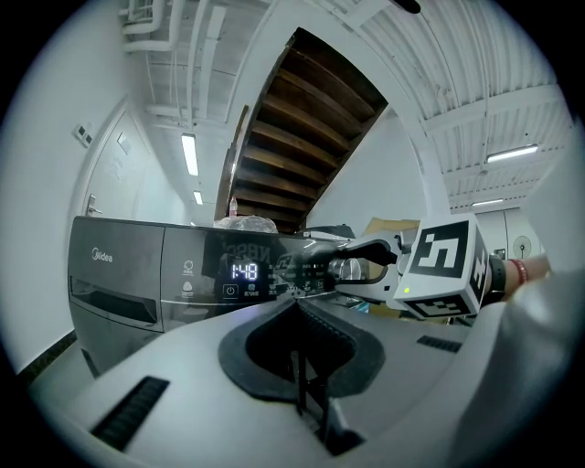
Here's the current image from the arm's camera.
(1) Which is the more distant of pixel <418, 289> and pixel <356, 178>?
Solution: Pixel <356, 178>
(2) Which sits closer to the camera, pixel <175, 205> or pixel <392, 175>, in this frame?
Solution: Pixel <392, 175>
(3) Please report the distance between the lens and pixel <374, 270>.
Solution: About 0.72 metres
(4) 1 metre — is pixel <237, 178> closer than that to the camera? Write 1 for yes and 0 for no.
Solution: 0
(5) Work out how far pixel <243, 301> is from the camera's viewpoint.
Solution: About 0.15 metres
